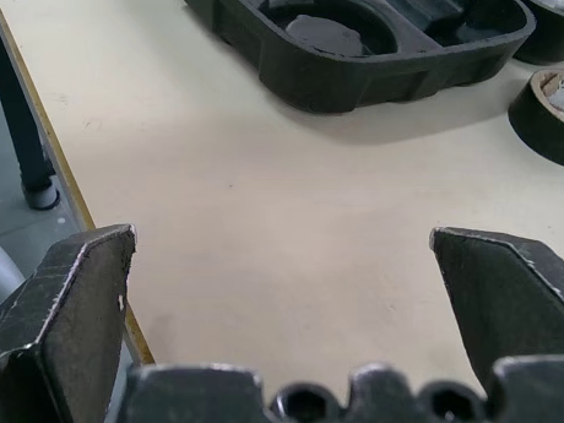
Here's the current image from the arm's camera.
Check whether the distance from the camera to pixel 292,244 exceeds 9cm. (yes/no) Yes
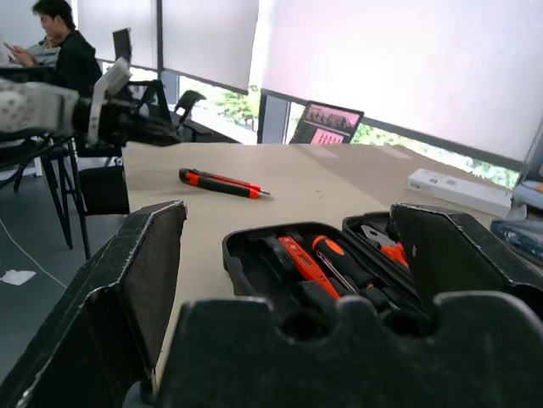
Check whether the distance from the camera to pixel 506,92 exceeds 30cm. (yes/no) Yes
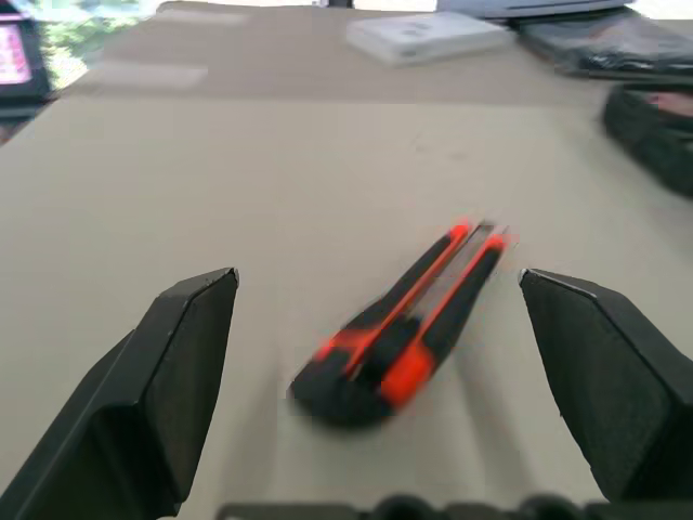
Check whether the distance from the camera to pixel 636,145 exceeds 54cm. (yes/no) No
